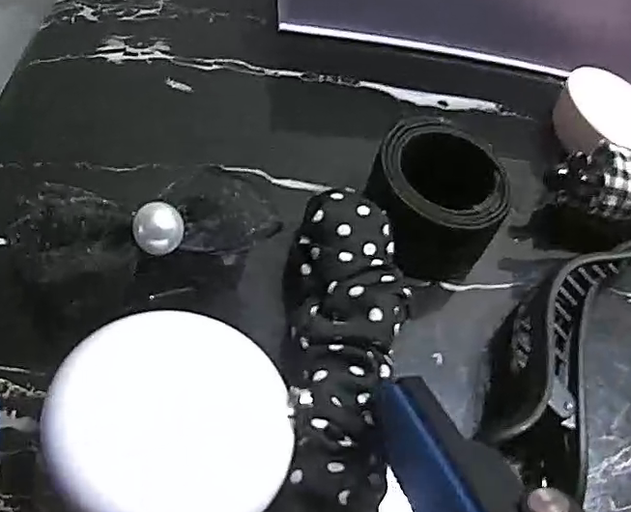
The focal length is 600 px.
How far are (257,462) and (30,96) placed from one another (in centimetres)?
15.8

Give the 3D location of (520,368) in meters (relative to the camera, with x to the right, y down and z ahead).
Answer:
(0.056, 0.030, 0.152)

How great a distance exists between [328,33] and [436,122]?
0.277ft

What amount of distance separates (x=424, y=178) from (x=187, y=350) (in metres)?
0.102

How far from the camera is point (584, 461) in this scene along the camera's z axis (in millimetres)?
132

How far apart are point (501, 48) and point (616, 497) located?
0.611 ft

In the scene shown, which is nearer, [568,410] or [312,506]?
[312,506]

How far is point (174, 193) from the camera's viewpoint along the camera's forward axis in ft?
0.445

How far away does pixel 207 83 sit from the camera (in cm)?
20.8

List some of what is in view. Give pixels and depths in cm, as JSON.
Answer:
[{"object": "black marble table", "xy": [172, 4], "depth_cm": 23.4}]

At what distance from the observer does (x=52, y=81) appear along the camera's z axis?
0.643ft

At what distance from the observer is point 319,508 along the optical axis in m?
0.112

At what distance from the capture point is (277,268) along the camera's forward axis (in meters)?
0.169

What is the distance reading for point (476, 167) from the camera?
0.177 meters

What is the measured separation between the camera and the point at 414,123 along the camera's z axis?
17.4 centimetres

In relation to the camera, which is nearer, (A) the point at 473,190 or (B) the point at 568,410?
(B) the point at 568,410

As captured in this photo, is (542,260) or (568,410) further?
(542,260)

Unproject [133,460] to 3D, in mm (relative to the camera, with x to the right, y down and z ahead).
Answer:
(-31, 37, 97)
